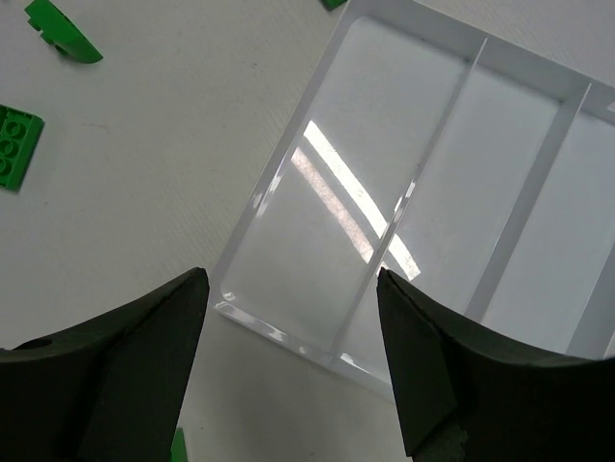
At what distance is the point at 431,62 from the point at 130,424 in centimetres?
31.8

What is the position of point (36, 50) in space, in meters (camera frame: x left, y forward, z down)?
(0.233, 0.324, -0.154)

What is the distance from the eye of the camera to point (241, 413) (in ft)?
0.947

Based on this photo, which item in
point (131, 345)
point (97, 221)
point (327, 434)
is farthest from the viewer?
point (97, 221)

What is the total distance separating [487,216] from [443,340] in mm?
242

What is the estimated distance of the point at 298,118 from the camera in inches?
12.00

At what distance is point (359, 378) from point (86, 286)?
229mm

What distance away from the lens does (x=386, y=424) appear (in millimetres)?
284

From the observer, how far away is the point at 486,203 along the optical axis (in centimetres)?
29.4

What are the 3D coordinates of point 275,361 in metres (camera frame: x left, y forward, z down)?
(0.025, 0.291, 0.101)

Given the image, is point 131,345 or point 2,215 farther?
point 2,215

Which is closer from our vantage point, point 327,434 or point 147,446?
point 147,446

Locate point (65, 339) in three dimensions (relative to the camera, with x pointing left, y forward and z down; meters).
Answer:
(0.051, 0.078, 0.023)

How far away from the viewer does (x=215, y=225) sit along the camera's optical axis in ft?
0.995

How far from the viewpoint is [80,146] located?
31.4 cm

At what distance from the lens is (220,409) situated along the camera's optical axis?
290 mm

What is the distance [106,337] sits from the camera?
0.079 metres

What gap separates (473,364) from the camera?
0.214 feet

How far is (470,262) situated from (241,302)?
18.0 centimetres

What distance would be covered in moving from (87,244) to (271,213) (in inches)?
6.01

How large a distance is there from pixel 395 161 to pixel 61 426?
277 mm

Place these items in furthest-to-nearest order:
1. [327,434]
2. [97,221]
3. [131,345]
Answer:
[97,221] > [327,434] > [131,345]
